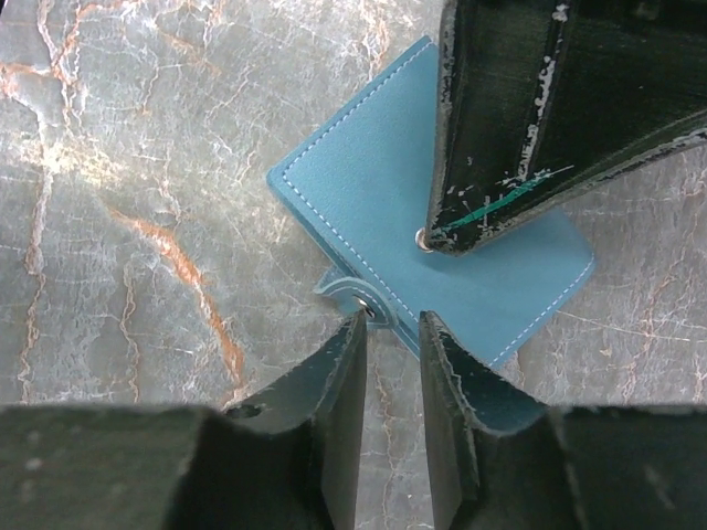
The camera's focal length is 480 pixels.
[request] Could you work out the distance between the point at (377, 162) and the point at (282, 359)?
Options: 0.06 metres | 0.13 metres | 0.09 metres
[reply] 0.09 metres
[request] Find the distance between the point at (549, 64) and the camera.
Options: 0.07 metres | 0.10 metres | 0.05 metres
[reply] 0.10 metres
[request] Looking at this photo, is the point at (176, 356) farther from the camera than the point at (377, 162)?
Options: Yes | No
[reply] Yes
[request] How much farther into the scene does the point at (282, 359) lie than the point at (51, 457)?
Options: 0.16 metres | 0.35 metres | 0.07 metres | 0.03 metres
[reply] 0.16 metres
